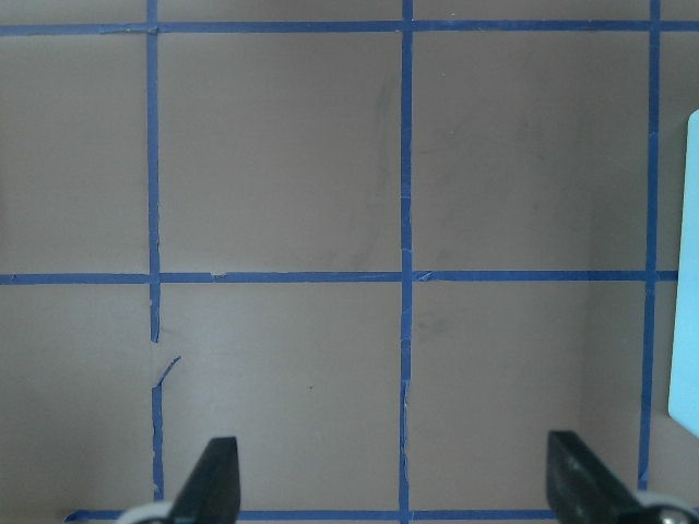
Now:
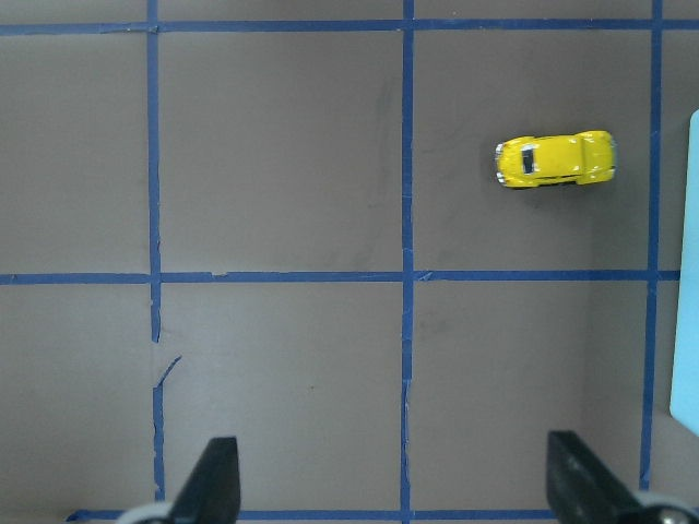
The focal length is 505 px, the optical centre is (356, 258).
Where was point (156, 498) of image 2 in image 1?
[155, 498]
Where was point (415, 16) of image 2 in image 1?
[414, 18]
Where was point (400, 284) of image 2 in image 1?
[399, 284]
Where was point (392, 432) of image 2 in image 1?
[391, 433]
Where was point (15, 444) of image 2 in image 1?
[14, 445]
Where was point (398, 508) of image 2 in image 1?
[397, 508]
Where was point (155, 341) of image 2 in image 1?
[154, 341]
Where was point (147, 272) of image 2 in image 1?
[147, 272]
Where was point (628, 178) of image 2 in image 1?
[626, 179]
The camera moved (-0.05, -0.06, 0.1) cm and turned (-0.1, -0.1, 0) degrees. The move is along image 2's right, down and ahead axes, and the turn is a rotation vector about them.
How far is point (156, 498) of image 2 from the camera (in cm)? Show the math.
Match in image 1: (155, 498)
Lens distortion: small
Corrected for the turn = (155, 498) rotated by (0.1, 0.1, 0) degrees = (156, 497)
Disparity in y = 497 - 498 = -1 px, too small to triangulate
Estimated depth ≈ 50.9 cm
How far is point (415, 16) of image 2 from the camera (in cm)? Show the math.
Match in image 1: (414, 18)
Lens distortion: small
Corrected for the turn = (414, 18) rotated by (0.1, 0.1, 0) degrees = (415, 17)
Disparity in y = 17 - 16 = 1 px, too small to triangulate
Estimated depth ≈ 47.9 cm
